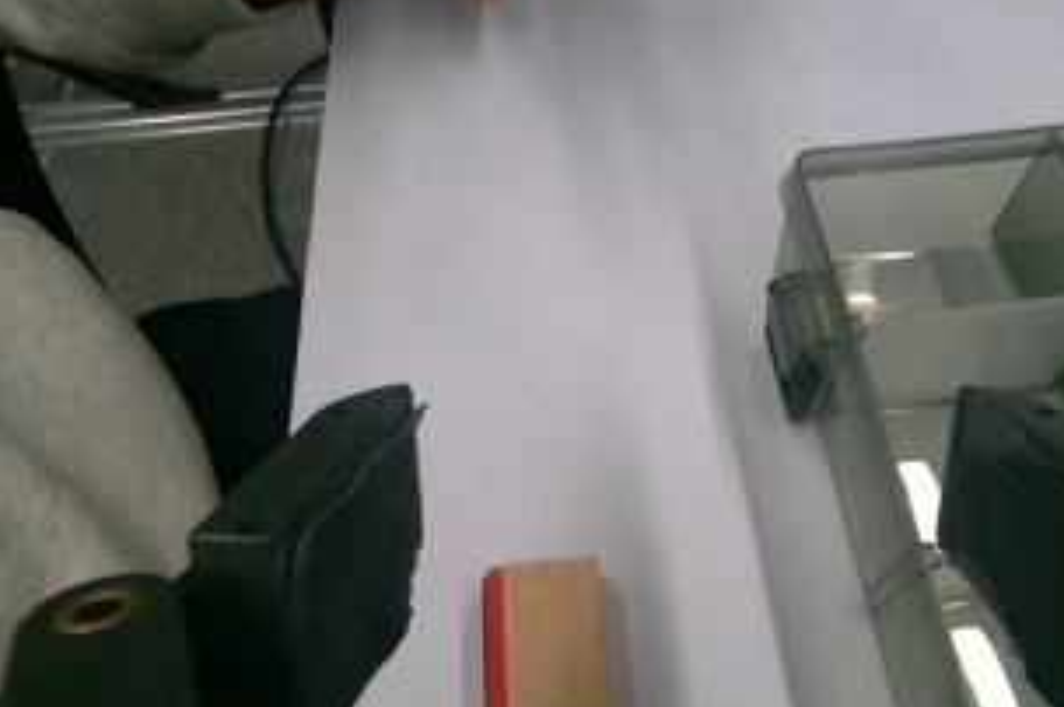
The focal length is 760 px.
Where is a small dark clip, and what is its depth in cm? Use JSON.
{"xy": [796, 341], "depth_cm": 16.8}
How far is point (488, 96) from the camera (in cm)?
25.0
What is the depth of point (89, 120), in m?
1.126
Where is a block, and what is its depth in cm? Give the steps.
Location: (551, 652)
Opposite edges: (483, 657), (608, 648)
Size in the image = √((608 − 483)² + (657 − 648)²) = 125 px
Actual size ≈ 2.5 cm
Distance = focal length × actual size ÷ size in the image = 760 × 2.5 ÷ 125 = 15.2 cm
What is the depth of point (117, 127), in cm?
112.1
